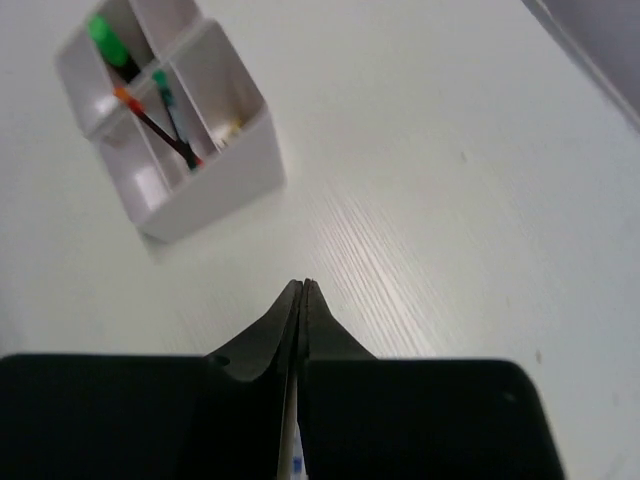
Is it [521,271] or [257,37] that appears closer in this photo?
[521,271]

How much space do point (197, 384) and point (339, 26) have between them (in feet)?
1.630

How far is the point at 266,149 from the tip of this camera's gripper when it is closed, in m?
0.196

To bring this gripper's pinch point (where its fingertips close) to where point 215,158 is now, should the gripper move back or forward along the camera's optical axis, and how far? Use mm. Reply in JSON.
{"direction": "forward", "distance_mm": 143}

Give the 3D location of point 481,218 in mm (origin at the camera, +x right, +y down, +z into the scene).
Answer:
(162, -28, 393)

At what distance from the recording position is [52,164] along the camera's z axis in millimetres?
425

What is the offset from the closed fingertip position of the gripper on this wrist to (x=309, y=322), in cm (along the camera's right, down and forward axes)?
(0.4, 0.3, -4.9)

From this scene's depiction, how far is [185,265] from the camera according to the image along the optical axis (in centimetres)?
39.3

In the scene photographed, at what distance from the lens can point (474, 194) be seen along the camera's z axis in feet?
1.310

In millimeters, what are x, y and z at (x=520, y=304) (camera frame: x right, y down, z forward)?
(192, 56, 373)

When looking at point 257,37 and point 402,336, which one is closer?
point 402,336

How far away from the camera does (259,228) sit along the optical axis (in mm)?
399

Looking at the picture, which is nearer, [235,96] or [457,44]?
[235,96]

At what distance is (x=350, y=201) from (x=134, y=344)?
0.255 metres

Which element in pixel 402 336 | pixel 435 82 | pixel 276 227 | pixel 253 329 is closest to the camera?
pixel 253 329

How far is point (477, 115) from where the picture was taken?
41.9 centimetres

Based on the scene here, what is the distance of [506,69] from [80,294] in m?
0.512

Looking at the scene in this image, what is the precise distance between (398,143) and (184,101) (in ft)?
0.708

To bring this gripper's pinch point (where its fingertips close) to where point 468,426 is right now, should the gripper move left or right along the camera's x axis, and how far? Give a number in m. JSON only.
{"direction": "right", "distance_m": 0.018}

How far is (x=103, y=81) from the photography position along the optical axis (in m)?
0.377

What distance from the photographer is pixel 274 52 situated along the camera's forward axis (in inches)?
17.62

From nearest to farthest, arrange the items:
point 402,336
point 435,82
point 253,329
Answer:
point 253,329
point 402,336
point 435,82

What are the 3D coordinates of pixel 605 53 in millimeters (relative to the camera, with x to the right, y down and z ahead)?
(320, -216, 435)

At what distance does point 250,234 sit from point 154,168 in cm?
12.8

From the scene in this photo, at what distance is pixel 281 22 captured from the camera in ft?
1.497

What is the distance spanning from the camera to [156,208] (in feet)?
1.051

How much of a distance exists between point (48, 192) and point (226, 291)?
0.746ft
